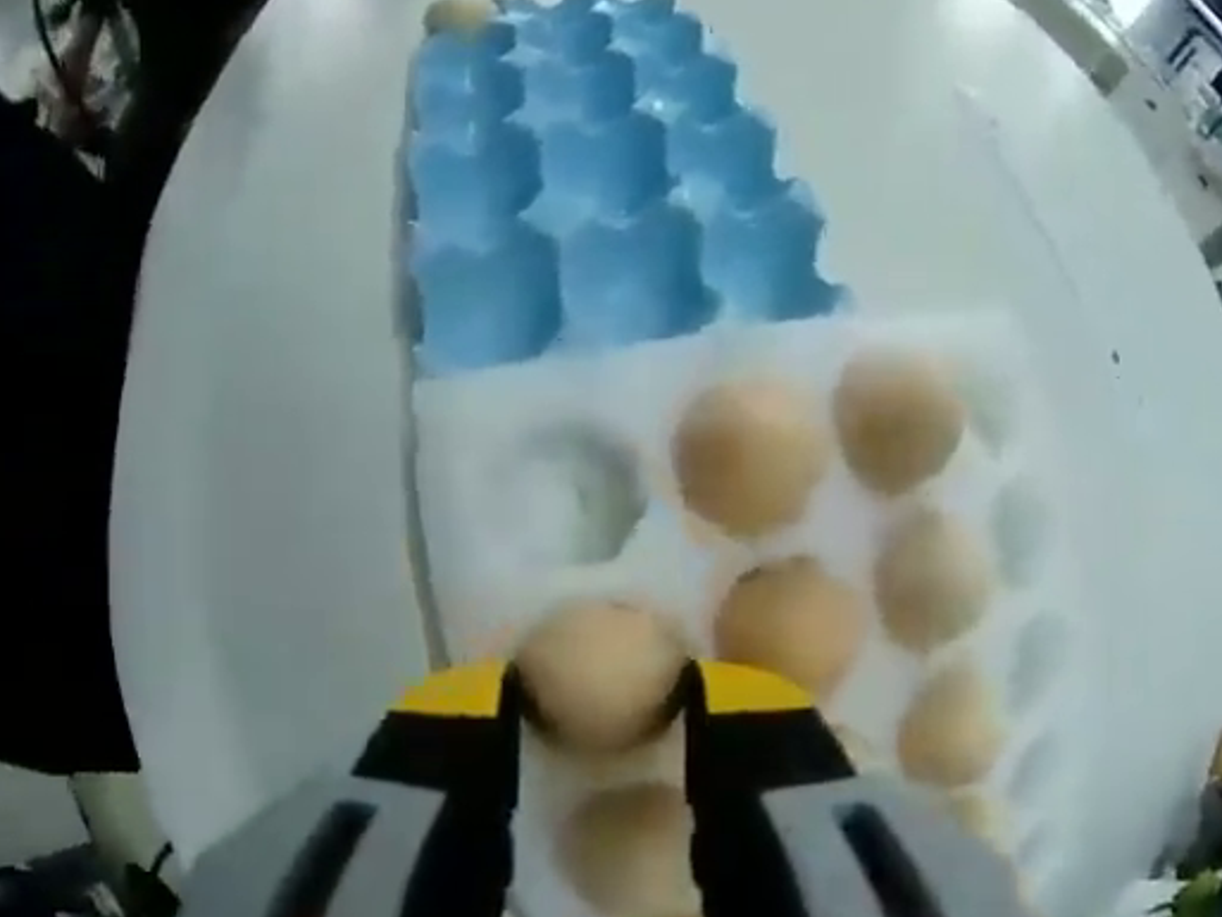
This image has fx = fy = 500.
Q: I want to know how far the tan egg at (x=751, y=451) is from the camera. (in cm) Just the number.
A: 12.4
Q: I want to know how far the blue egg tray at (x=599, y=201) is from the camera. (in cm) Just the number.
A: 16.5
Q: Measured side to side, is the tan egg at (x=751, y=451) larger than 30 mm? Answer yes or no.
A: Yes.
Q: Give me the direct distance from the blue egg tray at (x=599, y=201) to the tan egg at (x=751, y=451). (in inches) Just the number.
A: 4.1
